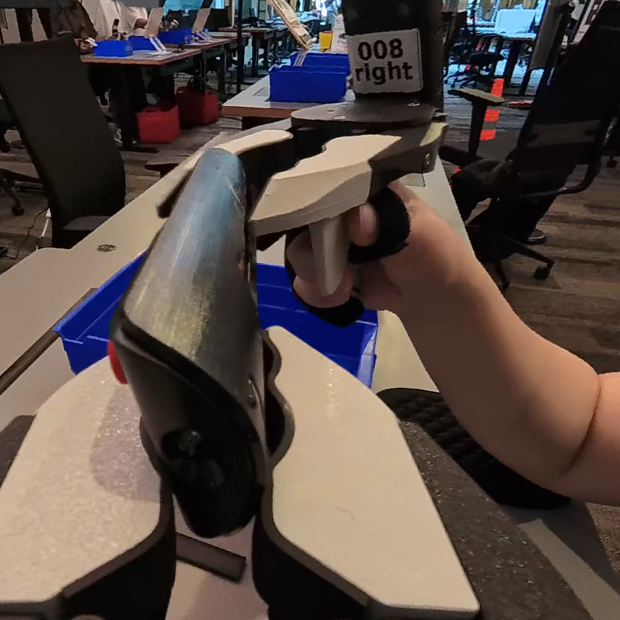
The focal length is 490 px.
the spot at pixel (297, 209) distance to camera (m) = 0.185
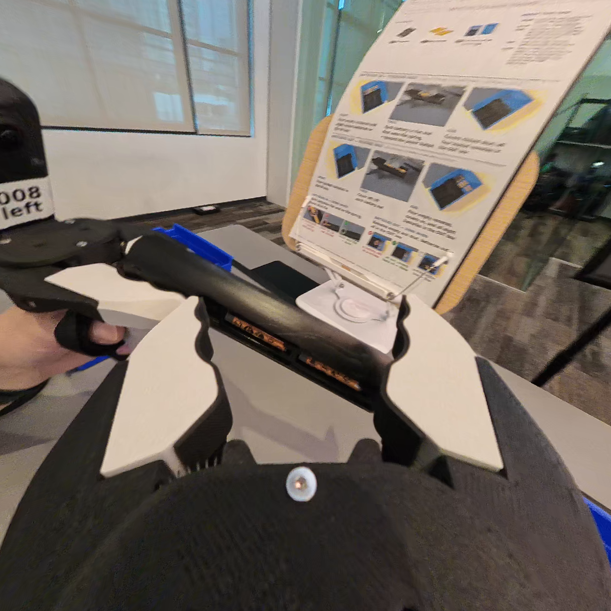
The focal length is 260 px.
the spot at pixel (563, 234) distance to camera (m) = 3.220
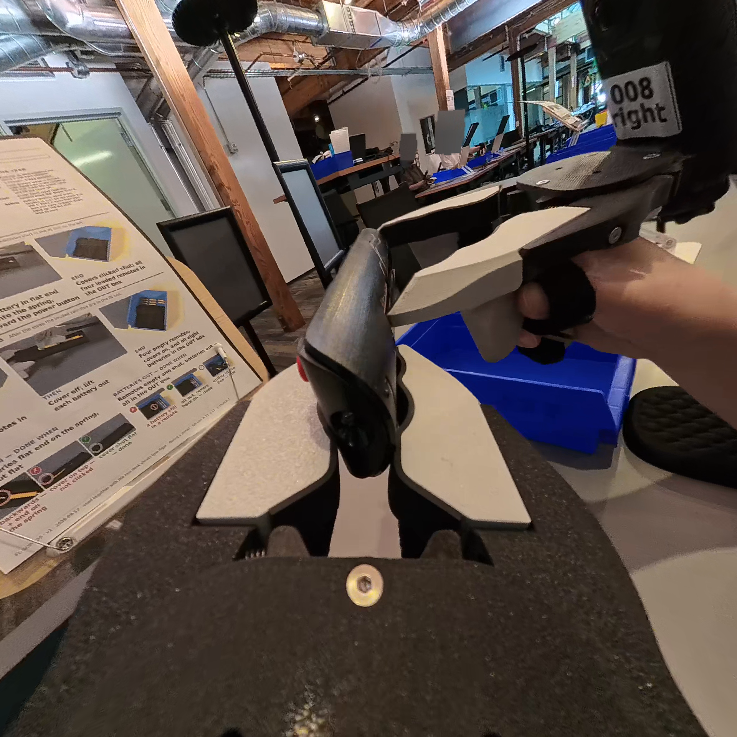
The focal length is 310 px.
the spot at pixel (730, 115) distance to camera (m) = 0.129
